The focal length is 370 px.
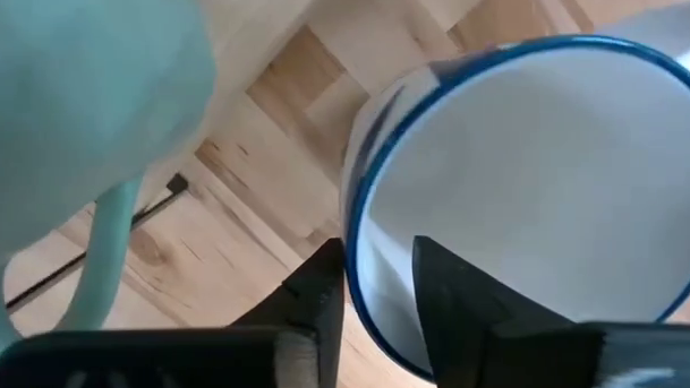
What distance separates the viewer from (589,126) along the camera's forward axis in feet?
0.35

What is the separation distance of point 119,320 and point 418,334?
0.21 meters

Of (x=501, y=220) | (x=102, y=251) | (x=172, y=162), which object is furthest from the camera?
(x=172, y=162)

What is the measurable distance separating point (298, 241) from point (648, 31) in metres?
0.19

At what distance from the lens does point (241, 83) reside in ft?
0.46

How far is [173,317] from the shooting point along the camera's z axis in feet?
0.76

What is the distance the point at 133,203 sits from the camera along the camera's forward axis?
122 millimetres

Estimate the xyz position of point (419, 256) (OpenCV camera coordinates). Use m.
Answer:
(0.019, 0.016, 0.095)

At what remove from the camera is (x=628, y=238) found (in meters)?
0.11

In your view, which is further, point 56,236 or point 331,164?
point 56,236

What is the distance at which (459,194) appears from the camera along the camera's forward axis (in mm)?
136

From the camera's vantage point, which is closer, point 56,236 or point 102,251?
point 102,251

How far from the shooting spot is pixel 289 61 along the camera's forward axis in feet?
0.58

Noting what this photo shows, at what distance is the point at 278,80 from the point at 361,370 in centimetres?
18.1

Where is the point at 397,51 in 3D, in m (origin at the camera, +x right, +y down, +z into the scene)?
(0.024, -0.066, 0.171)

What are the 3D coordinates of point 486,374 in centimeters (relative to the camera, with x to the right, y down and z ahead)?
(2.4, 3.1, 6.3)

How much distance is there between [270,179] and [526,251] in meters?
0.13

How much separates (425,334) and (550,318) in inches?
1.42

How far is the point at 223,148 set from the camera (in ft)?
0.63

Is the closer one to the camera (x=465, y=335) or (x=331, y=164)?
(x=465, y=335)

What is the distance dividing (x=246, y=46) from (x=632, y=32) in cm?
16.5

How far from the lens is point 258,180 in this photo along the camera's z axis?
0.646 ft

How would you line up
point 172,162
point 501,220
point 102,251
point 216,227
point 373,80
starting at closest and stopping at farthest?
point 102,251
point 501,220
point 172,162
point 373,80
point 216,227
